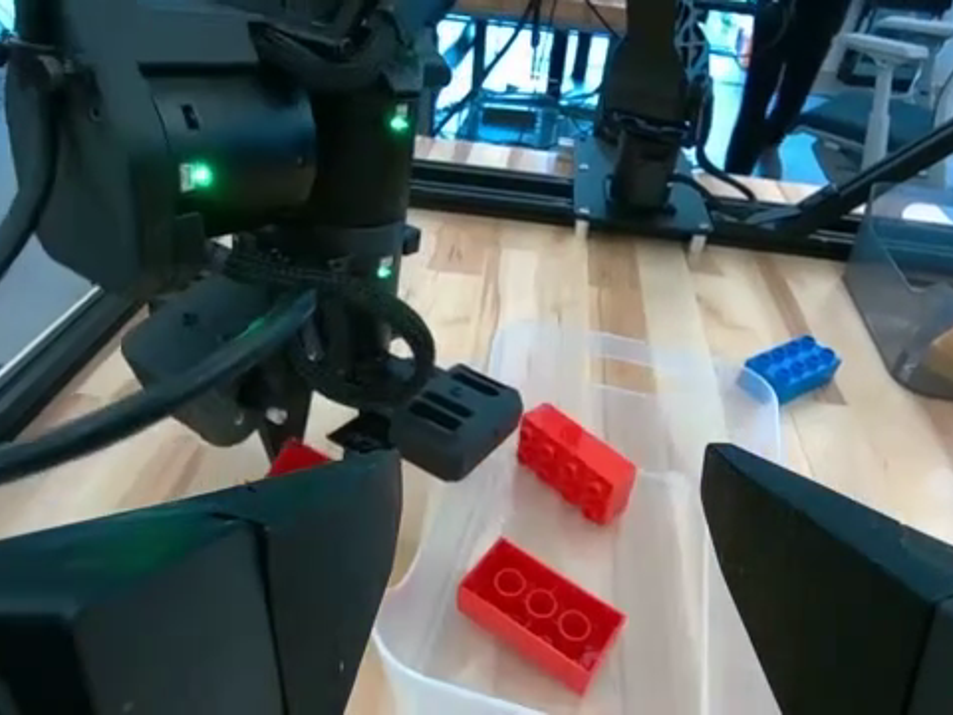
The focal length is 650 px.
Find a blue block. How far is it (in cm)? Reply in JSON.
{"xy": [797, 366], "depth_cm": 43.1}
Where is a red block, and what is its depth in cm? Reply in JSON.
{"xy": [537, 612], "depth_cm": 27.2}
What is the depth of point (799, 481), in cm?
8.8
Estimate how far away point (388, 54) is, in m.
0.201
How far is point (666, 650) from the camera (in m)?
0.285
